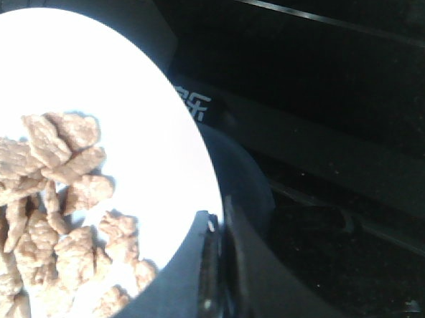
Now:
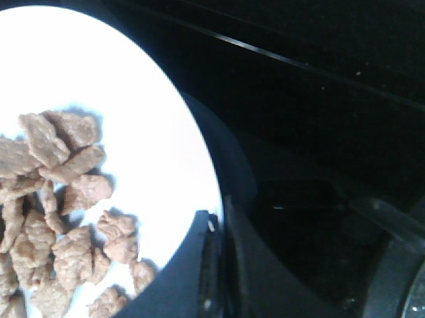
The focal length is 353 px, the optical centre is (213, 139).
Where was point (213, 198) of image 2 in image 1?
moved
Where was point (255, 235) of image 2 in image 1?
on the gripper
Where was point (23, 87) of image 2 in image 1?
out of view
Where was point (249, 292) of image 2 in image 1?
on the gripper
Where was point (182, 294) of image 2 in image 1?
on the gripper
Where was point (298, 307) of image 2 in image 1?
on the gripper
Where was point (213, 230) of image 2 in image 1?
on the gripper
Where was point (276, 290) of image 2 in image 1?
on the gripper
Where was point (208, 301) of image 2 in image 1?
on the gripper
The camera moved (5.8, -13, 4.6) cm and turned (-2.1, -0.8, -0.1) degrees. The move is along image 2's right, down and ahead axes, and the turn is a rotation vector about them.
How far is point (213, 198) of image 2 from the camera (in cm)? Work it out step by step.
Same point in image 1: it moved, so can't triangulate
Estimated depth ~ 11.3 cm
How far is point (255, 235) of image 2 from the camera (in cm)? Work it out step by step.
Same point in image 1: it moves with the camera, so can't triangulate
Estimated depth ~ 9.3 cm
